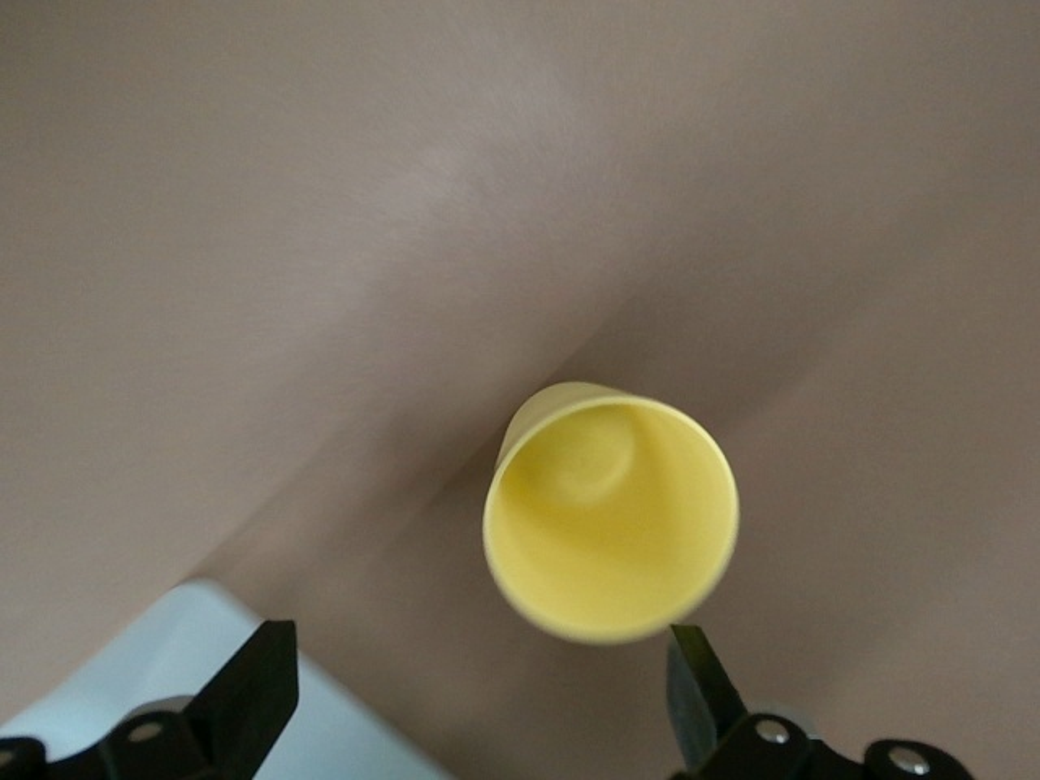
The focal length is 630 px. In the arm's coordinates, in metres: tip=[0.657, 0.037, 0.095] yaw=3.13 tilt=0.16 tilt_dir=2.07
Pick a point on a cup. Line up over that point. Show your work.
Cup: pixel (611, 504)
Where the gripper would land: (481, 488)
Error right in the image ≈ 0.054 m
Error up in the image ≈ -0.006 m
Image right, in the arm's axes = (cos(yaw), sin(yaw)) = (cos(3.13), sin(3.13)) = (-1.000, 0.012)
Image up, in the arm's axes = (-sin(yaw), cos(yaw)) = (-0.012, -1.000)
Move = error right · image right + error up · image up = 0.054 · (-1.000, 0.012) + (-0.006) · (-0.012, -1.000) = (-0.054, 0.007) m
New position = tip + move = (0.657, 0.037) + (-0.054, 0.007) = (0.603, 0.044) m
Distance to move = √((-0.054)² + 0.007²) = 0.054 m
Lined up to begin with (within 0.02 m)? 0.054 ≥ 0.02, so no
